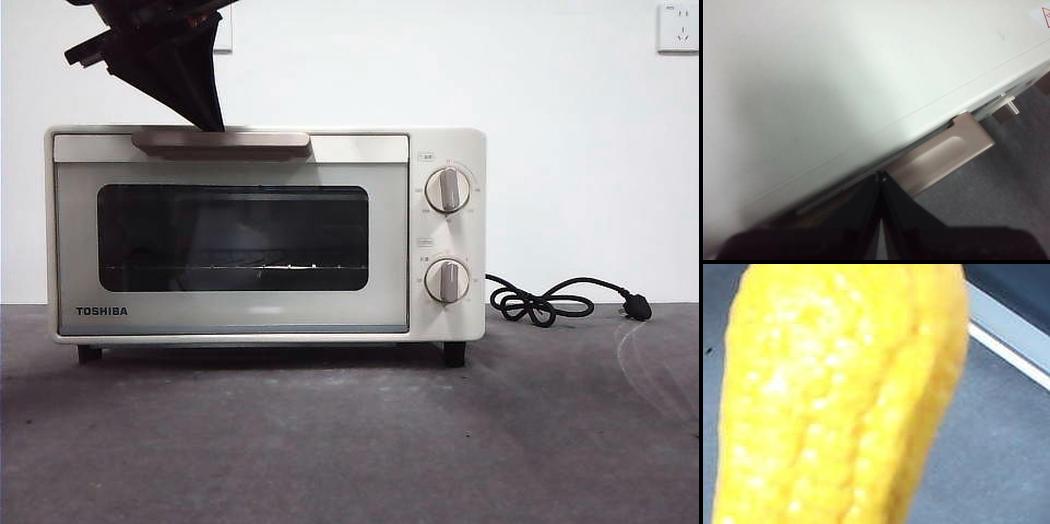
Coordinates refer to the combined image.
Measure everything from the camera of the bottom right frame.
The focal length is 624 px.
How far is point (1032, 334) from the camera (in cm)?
33.4
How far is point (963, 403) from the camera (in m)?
0.398
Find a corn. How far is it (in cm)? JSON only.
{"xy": [827, 453], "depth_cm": 9.2}
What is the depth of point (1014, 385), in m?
0.397
